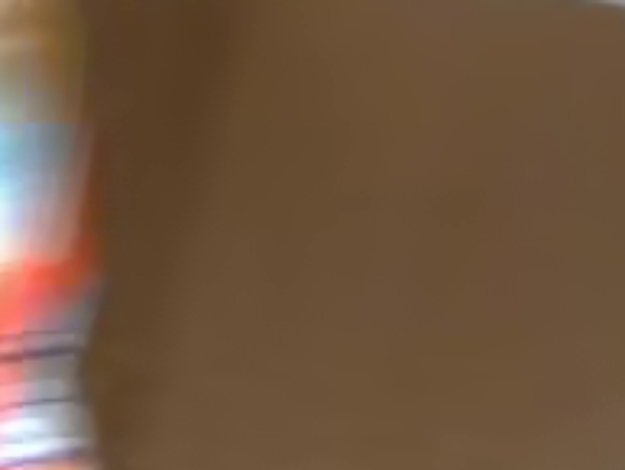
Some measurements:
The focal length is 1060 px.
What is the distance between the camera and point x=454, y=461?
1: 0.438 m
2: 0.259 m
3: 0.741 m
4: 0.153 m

3

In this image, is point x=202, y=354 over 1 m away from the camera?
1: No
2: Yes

1

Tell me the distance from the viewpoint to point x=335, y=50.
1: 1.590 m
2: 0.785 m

2

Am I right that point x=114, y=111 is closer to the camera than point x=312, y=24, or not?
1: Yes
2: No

1

